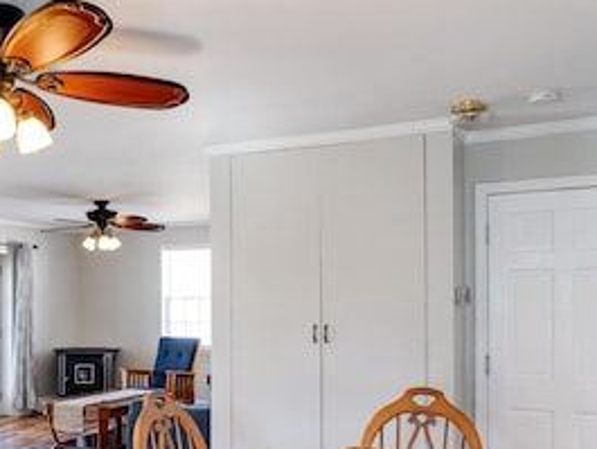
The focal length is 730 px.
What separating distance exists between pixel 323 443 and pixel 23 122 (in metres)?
2.76

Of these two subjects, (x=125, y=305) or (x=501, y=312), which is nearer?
(x=501, y=312)

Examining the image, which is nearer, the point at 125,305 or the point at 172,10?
the point at 172,10

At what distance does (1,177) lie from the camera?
5327 millimetres

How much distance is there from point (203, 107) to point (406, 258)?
1.44 m

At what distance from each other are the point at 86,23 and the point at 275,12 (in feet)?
2.94

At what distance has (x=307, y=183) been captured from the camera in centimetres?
452

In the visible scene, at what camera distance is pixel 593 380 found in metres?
4.29

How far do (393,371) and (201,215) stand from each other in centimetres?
430

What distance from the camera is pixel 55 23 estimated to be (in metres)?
1.86

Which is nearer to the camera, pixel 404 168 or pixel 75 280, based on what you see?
pixel 404 168

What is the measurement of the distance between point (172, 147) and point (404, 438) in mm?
2221

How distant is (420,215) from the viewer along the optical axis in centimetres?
431

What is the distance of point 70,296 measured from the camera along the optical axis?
9.29 m

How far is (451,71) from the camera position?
342 cm

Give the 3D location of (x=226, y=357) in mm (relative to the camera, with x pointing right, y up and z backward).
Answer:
(-460, -845, -4566)

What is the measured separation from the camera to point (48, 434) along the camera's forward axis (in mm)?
6980

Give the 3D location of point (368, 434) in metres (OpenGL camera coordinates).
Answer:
(0.27, -0.85, -2.99)

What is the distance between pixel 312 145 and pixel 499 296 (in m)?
1.38

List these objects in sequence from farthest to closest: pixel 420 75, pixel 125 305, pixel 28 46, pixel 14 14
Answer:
pixel 125 305, pixel 420 75, pixel 14 14, pixel 28 46

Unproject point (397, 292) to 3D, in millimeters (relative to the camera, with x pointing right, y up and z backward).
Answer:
(530, -395, -4296)

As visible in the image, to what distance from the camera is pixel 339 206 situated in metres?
4.45

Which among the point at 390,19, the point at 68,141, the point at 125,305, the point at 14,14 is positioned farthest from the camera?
the point at 125,305
